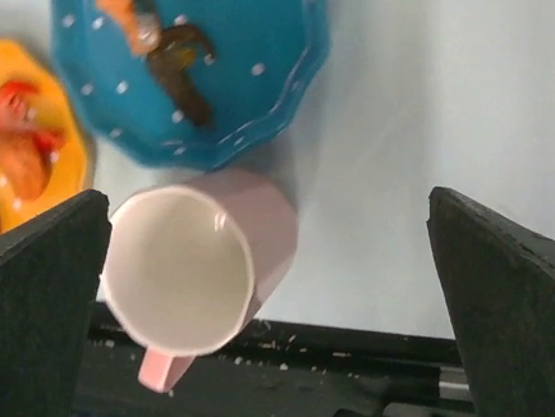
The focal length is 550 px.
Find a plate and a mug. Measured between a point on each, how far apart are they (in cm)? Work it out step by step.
Plate: pixel (255, 1), depth ≈ 34.5 cm
Mug: pixel (206, 229), depth ≈ 34.6 cm
Offset across the image ≈ 14.6 cm
Depth offset = 34.6 − 34.5 = 0.1 cm
Distance = √(offset across the image² + depth offset²) = √(14.6² + 0.1²) = 14.6 cm
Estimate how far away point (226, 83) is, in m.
0.353
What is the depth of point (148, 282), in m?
0.290
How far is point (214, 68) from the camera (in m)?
0.356
